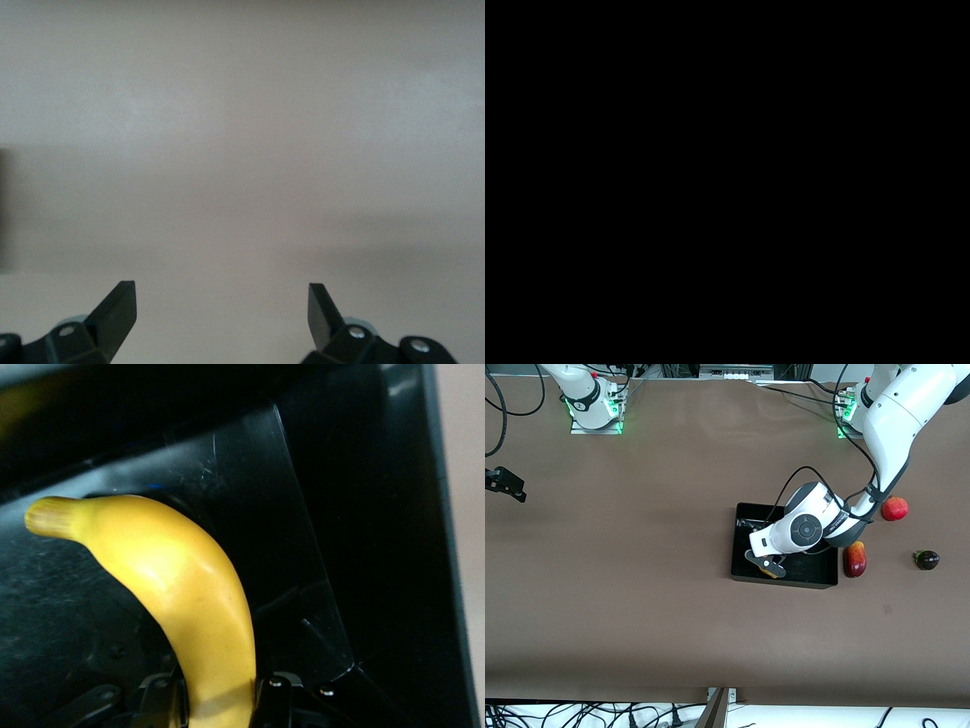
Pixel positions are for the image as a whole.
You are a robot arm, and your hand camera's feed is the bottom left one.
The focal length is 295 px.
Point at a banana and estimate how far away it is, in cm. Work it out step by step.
Position in the image: (178, 598)
Edges: (92, 499), (253, 696)
Span in pixels = sqrt((253 - 92)**2 + (696 - 499)**2) = 254 px
Physical span ~ 10.7 cm
Depth = focal length * physical span / span in pixels = 295 * 10.7 / 254 = 12.4 cm
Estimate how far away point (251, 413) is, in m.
0.164
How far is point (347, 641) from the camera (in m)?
0.224
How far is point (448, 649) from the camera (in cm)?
12.8
